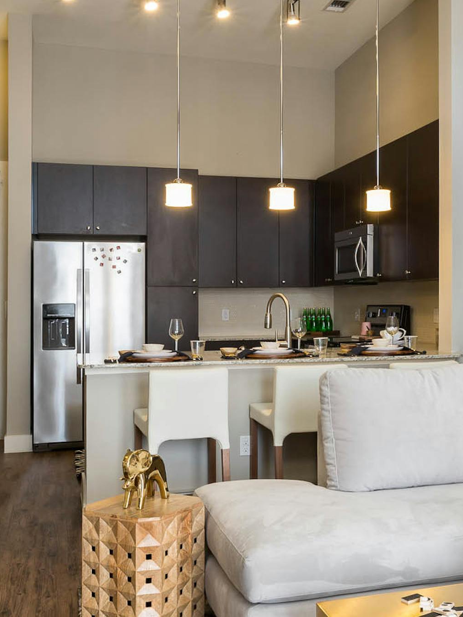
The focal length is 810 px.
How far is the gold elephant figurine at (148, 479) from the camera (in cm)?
237.1
